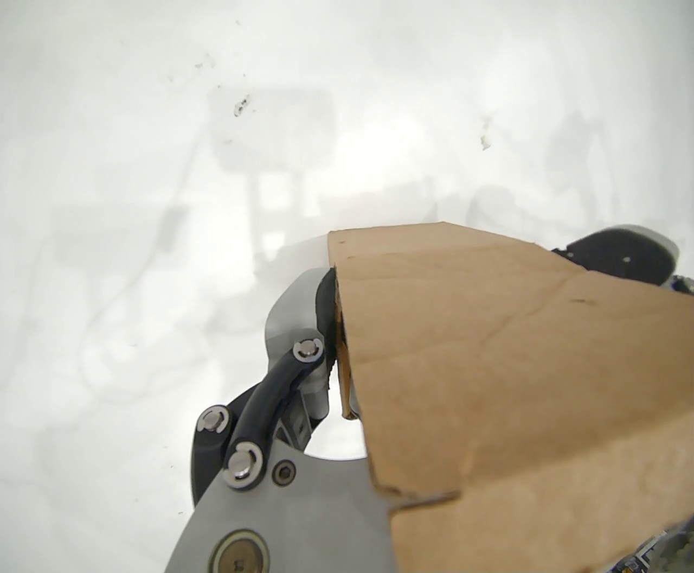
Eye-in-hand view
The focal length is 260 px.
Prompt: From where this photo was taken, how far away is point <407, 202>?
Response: 17.9 centimeters.

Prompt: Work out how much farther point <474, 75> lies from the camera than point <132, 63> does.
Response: 4.0 centimeters.

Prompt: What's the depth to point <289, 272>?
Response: 17.7 centimeters.

